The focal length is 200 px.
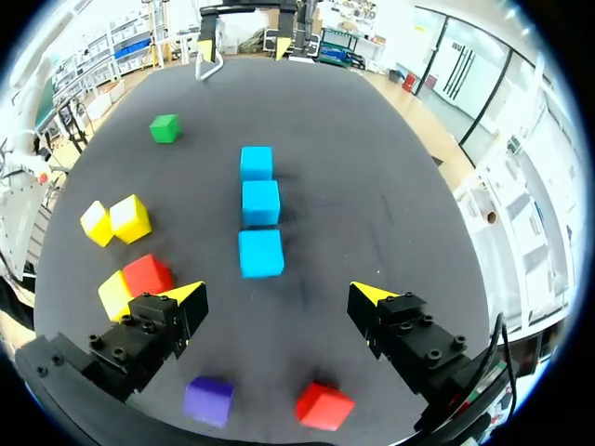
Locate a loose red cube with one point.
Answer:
[323,406]

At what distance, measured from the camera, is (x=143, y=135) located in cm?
23.0

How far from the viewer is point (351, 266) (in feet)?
0.53

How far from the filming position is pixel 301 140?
241mm

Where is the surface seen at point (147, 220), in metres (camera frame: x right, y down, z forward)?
(-0.134, 0.004, 0.158)

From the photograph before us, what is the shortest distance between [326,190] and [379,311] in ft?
0.48

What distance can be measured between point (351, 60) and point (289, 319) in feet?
14.33

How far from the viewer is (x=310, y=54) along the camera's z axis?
242.8 cm

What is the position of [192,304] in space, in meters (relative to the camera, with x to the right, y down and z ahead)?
(-0.048, 0.046, 0.087)

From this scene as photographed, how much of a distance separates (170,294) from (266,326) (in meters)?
0.08

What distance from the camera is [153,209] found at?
171mm

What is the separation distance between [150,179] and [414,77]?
182.48 inches

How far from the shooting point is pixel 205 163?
8.14 inches

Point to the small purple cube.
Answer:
(207,400)

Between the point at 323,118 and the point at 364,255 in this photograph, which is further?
the point at 323,118

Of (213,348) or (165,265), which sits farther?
(165,265)

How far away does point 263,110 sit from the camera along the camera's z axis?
27.5cm

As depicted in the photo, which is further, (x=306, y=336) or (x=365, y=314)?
(x=306, y=336)

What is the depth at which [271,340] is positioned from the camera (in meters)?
0.13
